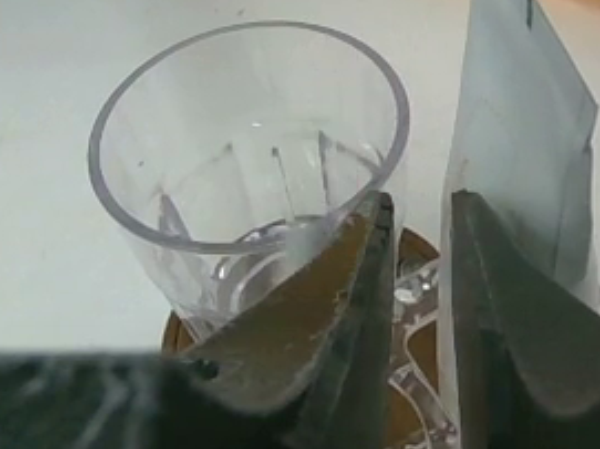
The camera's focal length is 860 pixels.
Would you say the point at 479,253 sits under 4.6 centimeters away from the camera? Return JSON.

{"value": false}

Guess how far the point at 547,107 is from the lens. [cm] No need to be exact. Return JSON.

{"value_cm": 12}

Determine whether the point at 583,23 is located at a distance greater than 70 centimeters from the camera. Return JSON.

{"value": false}

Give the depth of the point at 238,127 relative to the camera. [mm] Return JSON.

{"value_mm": 276}

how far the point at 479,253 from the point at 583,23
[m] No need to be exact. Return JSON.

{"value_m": 0.33}

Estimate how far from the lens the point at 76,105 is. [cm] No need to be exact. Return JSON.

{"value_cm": 42}

